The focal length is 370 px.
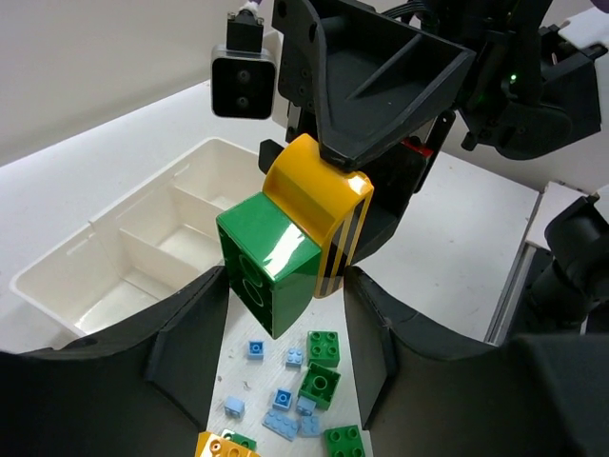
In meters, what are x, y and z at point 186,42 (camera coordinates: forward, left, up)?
(0.750, 0.245, 0.389)

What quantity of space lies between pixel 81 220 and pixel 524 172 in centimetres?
72.6

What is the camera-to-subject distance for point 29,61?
543 mm

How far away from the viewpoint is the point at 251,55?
237mm

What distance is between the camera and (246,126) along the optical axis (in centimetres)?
69.5

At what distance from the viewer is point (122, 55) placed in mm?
654

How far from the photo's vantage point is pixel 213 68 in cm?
23.5

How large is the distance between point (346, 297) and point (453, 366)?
9.0cm

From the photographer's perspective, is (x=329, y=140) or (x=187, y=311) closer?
(x=187, y=311)

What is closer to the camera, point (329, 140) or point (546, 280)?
point (329, 140)

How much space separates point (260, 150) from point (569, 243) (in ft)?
1.104

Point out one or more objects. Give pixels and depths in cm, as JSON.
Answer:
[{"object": "green brick", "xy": [271, 267], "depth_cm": 10.9}, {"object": "yellow brick", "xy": [314, 195], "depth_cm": 11.4}]

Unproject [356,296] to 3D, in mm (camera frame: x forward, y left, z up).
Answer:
(114, -15, -19)

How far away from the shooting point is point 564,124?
9.33 inches

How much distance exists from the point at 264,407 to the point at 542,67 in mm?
354

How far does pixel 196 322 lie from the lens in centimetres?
9.9

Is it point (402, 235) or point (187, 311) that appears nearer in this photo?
point (187, 311)

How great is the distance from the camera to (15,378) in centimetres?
4.1
